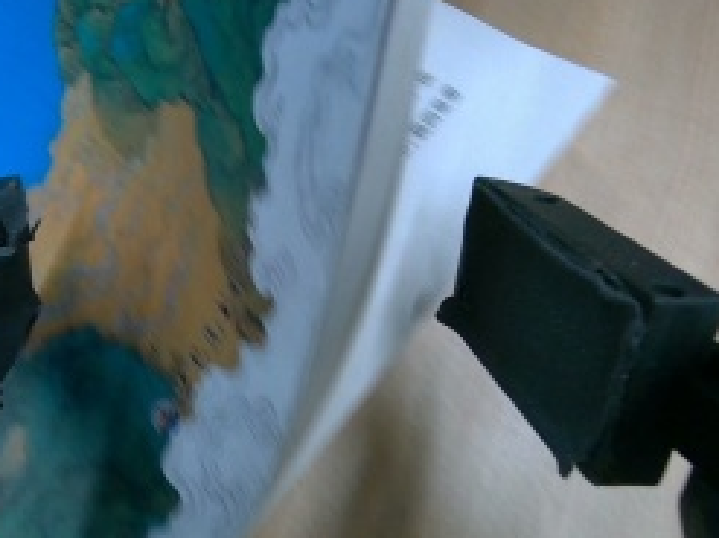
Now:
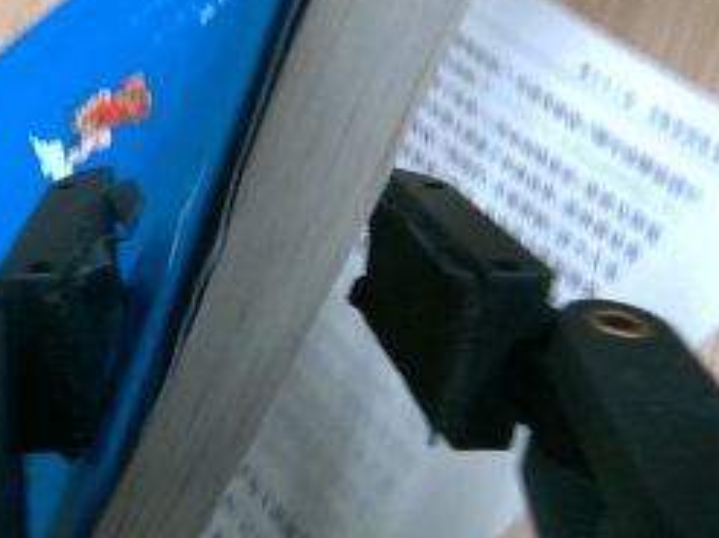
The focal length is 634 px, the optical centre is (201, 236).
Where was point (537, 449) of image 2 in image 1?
on the gripper
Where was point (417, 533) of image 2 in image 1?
out of view
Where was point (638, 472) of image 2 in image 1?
on the gripper
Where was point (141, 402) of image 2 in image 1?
moved
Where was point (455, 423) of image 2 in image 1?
on the gripper
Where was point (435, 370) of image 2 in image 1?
on the gripper
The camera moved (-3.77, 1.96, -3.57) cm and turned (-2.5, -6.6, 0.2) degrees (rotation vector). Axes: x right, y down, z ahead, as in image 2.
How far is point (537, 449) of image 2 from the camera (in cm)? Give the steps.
Match in image 1: it moves with the camera, so can't triangulate
Depth by eye ≈ 7.5 cm
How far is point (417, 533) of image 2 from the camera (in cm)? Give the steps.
Match in image 1: out of view, so can't triangulate
Depth by eye ≈ 14.0 cm
